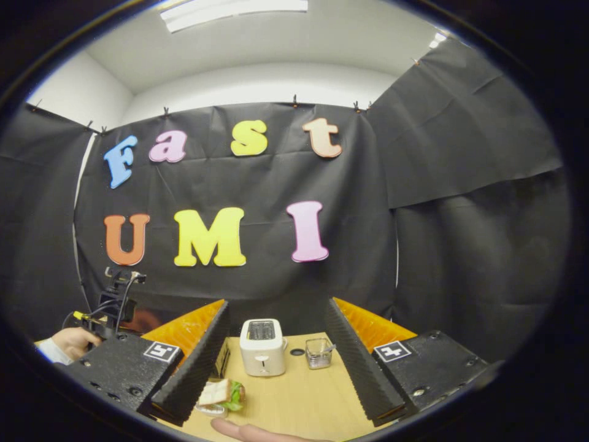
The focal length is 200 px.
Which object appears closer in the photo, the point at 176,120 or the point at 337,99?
the point at 176,120

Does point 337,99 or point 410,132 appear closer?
point 410,132

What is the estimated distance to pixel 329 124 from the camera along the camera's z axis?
1014 millimetres

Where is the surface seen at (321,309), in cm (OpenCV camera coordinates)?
(14.2, 48.7, 87.7)

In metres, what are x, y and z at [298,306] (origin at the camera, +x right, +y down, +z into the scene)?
(0.028, 0.458, 0.862)

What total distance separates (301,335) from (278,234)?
565 millimetres

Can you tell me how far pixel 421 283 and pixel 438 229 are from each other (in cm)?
29.9

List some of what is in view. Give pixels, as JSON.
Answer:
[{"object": "ceiling light panel", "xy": [233, 9]}, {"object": "wooden table", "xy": [300, 393]}]

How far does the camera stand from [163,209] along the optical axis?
814 millimetres

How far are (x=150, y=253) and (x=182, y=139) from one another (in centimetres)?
71.3

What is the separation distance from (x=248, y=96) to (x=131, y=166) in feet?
2.83

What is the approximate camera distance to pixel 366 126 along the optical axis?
3.383ft

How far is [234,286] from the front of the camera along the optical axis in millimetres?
830

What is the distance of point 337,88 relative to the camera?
111.5 centimetres

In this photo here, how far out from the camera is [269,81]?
1051mm

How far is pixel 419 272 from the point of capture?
0.76 meters

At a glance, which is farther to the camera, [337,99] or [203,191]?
[337,99]

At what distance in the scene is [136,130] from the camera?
0.78 m
